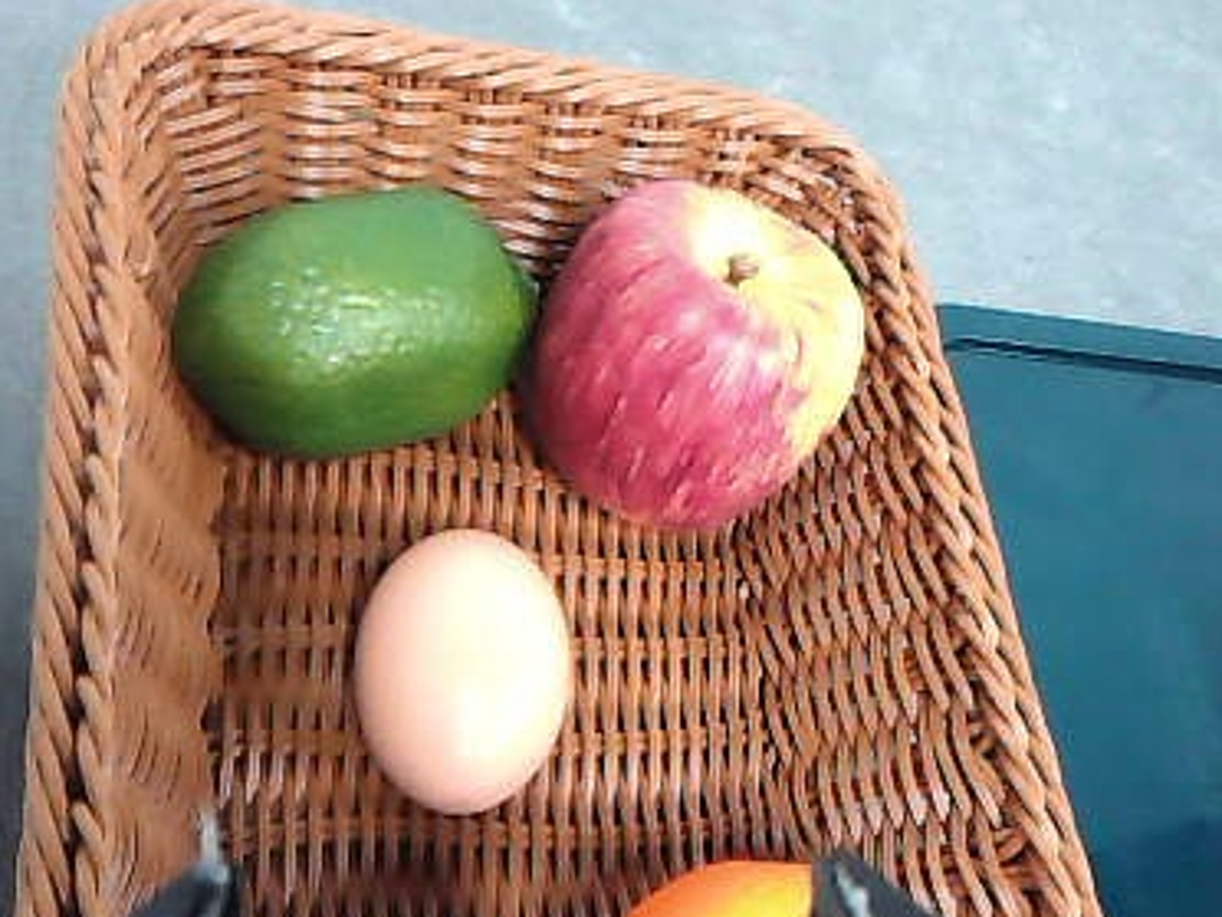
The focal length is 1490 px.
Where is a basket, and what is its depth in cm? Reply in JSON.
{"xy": [806, 675], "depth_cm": 34.6}
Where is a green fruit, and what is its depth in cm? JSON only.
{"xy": [353, 323], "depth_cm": 30.3}
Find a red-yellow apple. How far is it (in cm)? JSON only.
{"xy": [698, 356], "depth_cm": 30.8}
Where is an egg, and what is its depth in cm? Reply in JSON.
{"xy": [464, 662], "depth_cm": 29.1}
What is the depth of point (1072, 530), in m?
0.422
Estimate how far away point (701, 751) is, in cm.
34.2
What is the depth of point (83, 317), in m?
0.282
